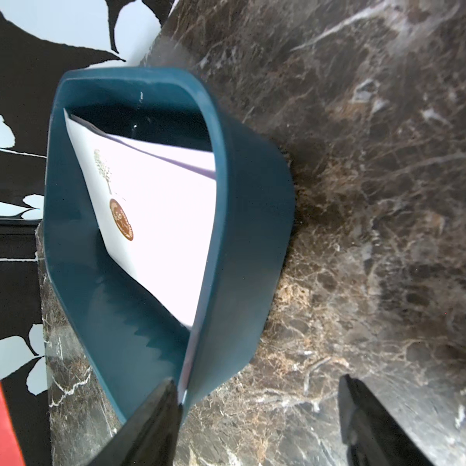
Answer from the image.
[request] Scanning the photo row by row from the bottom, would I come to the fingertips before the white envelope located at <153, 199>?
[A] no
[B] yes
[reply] [B] yes
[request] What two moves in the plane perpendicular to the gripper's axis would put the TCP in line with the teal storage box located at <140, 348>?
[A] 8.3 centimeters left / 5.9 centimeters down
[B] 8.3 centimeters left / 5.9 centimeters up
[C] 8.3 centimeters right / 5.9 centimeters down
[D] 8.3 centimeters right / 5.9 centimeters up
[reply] [A] 8.3 centimeters left / 5.9 centimeters down
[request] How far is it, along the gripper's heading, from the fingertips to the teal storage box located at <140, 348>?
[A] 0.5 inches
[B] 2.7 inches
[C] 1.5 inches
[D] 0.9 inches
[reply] [B] 2.7 inches
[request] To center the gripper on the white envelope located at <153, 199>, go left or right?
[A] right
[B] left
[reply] [B] left
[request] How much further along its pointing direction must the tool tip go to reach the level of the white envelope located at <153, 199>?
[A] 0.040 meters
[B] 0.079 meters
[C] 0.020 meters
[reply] [B] 0.079 meters
